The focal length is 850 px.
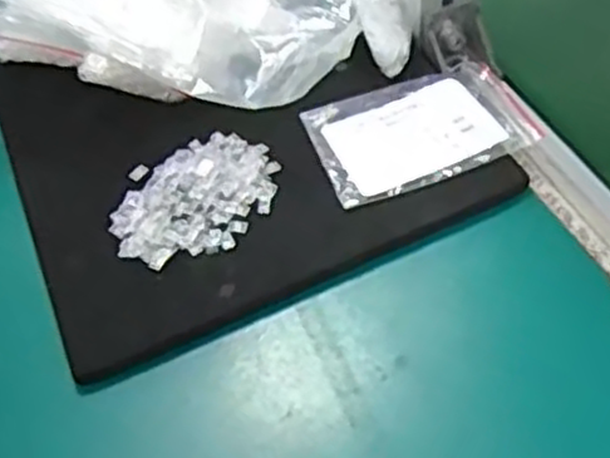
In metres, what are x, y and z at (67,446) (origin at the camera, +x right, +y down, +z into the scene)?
(-0.106, 0.096, 0.396)

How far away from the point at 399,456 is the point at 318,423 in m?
0.038

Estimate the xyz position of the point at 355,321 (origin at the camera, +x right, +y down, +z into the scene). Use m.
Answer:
(0.025, 0.044, 0.412)

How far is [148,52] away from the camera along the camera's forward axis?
460 mm

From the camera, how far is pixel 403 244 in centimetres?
43.1

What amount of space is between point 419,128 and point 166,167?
5.65 inches

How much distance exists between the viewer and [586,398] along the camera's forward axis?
1.250ft

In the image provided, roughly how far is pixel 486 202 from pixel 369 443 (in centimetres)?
14.3

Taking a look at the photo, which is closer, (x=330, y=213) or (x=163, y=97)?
(x=330, y=213)

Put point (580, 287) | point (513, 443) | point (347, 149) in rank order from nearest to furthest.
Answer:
point (513, 443) → point (580, 287) → point (347, 149)

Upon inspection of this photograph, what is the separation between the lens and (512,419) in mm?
379

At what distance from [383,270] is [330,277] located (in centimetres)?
2.7

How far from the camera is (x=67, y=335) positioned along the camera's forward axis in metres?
0.420

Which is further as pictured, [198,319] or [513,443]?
[198,319]

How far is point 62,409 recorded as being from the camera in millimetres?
406

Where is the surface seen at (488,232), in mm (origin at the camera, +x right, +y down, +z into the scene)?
(95, 2, 434)

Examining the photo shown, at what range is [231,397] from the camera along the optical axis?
1.300ft

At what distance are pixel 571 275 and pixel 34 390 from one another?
0.263 m

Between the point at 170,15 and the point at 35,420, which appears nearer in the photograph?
the point at 35,420

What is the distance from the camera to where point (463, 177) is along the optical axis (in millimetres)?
452

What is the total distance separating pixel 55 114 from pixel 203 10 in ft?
0.386

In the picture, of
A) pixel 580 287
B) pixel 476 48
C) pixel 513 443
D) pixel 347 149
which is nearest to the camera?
pixel 513 443

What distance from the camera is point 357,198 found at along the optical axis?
44.6 centimetres
